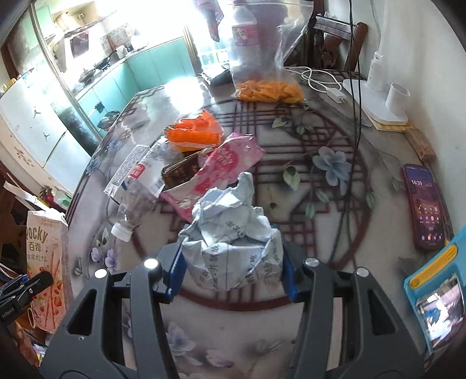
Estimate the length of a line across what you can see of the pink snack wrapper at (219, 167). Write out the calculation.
Physical span: about 15.4 cm
Endpoints: (175, 208), (254, 136)
Span in pixels = sqrt((254 - 175)^2 + (208 - 136)^2) = 107 px
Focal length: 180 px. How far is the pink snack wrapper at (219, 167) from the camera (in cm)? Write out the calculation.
Depth = focal length * physical span / span in pixels = 180 * 15.4 / 107 = 25.9 cm
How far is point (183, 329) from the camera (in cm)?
16.4
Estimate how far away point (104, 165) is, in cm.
37.4
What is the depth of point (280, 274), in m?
0.081
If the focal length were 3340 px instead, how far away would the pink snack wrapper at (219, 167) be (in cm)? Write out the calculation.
Depth = focal length * physical span / span in pixels = 3340 * 15.4 / 107 = 480.7 cm
